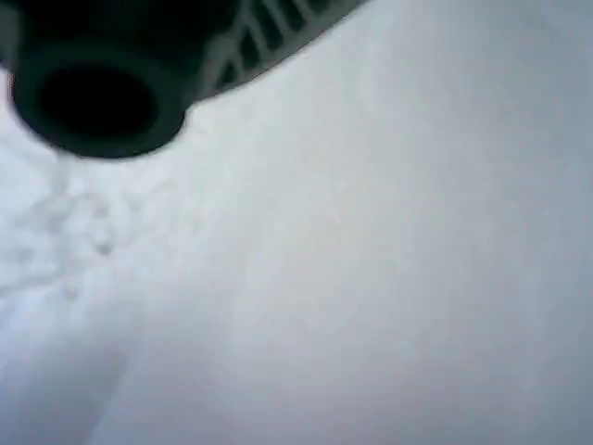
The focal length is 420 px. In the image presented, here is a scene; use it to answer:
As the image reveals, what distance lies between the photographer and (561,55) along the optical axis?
0.151 metres
